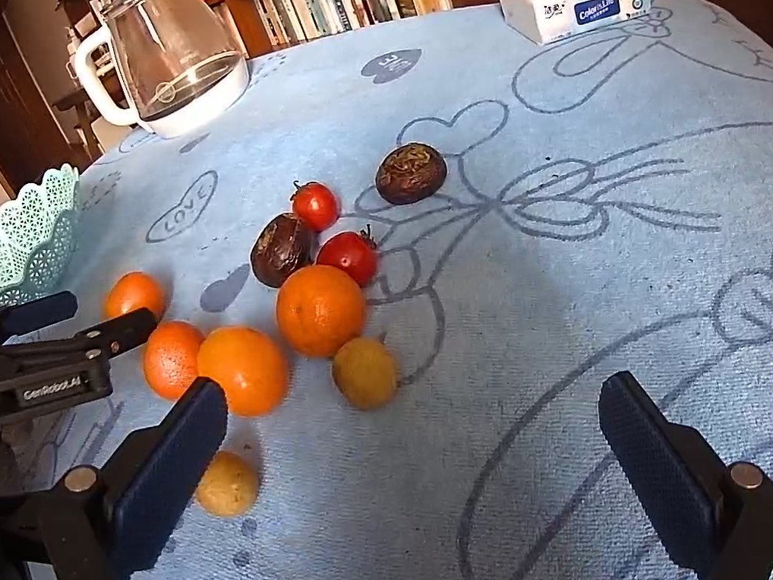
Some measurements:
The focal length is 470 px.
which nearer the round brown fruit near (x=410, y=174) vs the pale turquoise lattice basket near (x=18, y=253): The round brown fruit.
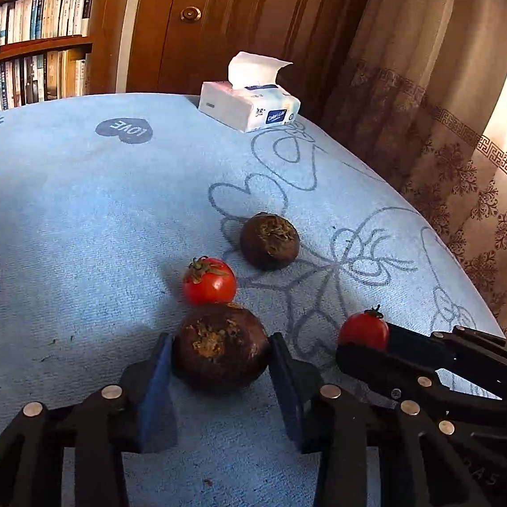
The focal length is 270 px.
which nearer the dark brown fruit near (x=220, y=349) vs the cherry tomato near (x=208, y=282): The dark brown fruit.
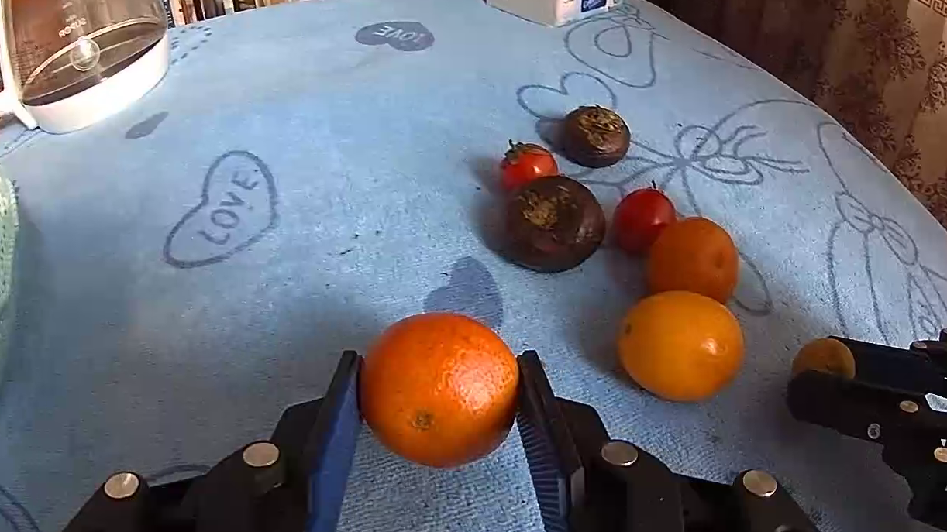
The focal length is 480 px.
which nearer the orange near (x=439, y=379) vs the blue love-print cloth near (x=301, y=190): The orange.
